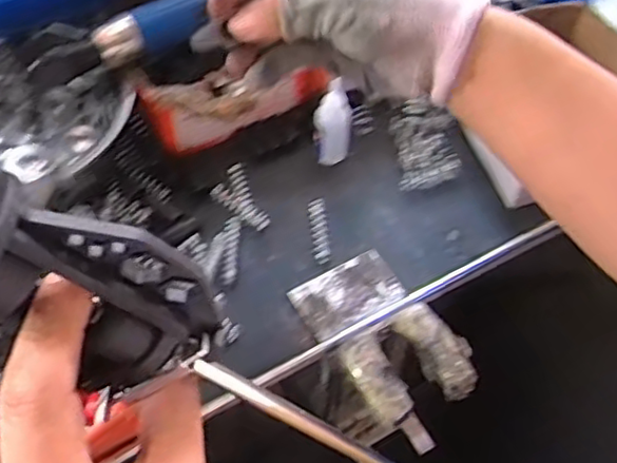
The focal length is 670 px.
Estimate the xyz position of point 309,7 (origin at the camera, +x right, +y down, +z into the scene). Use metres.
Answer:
(0.001, -0.108, 0.325)

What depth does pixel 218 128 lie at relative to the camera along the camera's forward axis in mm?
545

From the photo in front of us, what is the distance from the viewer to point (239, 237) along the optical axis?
1.719 feet

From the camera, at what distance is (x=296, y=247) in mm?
526

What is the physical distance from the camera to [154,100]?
51.0cm

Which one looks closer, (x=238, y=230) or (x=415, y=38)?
(x=415, y=38)

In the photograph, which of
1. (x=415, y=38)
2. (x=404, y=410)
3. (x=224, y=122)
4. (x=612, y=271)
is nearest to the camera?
(x=415, y=38)

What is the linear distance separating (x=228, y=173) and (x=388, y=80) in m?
0.226

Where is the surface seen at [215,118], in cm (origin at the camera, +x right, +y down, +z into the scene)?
(-7.4, -9.0, 53.9)

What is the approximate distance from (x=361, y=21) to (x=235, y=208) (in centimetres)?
23.7

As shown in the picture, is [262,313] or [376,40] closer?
[376,40]

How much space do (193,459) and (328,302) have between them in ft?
0.889

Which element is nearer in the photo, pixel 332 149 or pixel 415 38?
pixel 415 38

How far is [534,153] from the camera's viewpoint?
351mm

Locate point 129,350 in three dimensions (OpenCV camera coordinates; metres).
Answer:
(-0.058, 0.039, 0.220)

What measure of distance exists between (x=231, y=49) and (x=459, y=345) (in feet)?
0.798

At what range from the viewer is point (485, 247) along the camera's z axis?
1.724 feet

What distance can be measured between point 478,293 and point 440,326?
0.160 meters

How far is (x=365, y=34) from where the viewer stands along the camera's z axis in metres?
0.329

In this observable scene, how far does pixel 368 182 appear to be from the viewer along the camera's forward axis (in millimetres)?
555

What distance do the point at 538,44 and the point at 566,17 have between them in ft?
0.954

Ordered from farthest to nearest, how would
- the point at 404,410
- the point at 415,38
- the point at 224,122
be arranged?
the point at 224,122 > the point at 404,410 > the point at 415,38

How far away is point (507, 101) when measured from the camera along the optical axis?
0.340 metres
